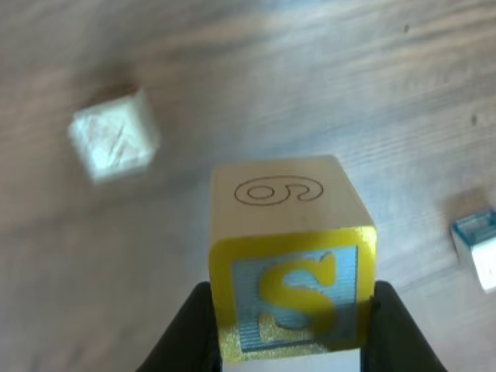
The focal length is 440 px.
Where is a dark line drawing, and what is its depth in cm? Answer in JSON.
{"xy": [264, 192], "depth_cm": 8.8}
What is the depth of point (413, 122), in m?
0.255
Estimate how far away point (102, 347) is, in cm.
28.9
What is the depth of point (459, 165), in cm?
26.7
